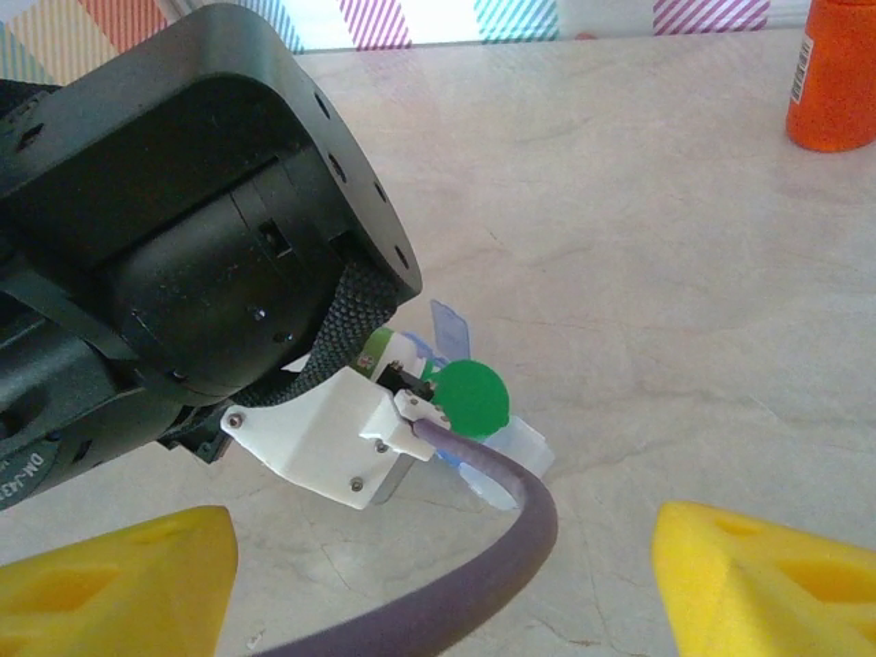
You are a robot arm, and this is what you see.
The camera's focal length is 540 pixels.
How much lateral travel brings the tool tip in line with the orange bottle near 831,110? 0.232 meters right
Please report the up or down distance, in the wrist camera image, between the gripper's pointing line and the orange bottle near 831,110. 0.050 meters up
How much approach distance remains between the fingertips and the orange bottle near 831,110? 0.271 meters
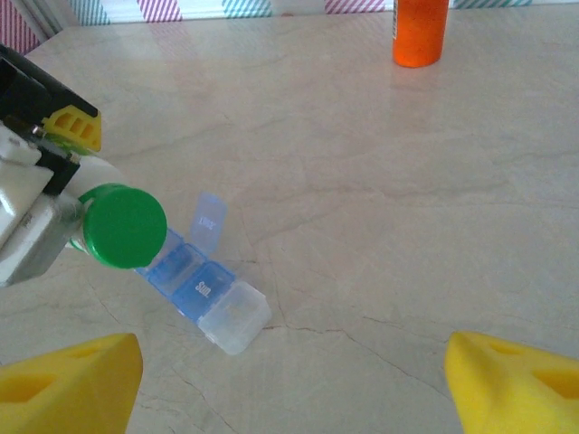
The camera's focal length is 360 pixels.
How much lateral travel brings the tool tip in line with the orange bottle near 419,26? 0.132 meters right
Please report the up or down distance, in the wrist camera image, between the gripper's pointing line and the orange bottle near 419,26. 0.089 meters up
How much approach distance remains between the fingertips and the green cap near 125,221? 0.080 meters
